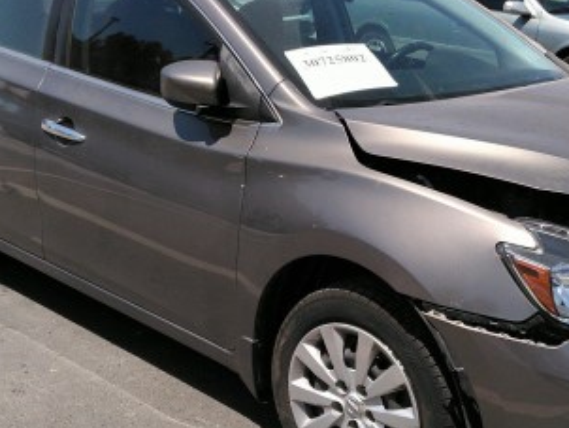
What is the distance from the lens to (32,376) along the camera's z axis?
378 centimetres

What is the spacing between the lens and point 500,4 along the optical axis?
31.3ft

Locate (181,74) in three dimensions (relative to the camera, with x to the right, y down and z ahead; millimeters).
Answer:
(-336, -460, 3000)

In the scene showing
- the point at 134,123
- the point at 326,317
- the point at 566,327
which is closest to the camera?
the point at 566,327

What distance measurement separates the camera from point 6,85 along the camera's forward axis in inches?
156

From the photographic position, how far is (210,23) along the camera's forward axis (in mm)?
3187

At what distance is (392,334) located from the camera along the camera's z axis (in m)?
2.55

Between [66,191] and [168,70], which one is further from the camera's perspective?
[66,191]

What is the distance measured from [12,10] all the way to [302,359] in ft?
7.54

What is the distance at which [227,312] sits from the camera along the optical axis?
3084mm

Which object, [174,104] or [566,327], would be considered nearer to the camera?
[566,327]

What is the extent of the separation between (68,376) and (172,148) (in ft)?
3.88

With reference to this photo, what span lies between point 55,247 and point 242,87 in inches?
51.7

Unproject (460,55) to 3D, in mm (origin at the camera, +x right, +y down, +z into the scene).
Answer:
(710, -636, 3581)

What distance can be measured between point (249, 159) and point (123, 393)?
1.24m

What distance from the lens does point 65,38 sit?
3772 mm

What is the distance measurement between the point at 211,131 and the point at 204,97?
0.16 metres

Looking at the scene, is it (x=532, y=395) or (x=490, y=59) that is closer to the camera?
(x=532, y=395)

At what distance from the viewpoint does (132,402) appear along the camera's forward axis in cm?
355

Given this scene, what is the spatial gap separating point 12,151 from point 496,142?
2.25 metres

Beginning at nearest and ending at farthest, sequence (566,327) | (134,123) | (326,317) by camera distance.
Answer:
(566,327), (326,317), (134,123)

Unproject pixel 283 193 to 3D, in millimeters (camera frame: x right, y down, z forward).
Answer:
(-1, -65, 2830)

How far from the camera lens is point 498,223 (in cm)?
238
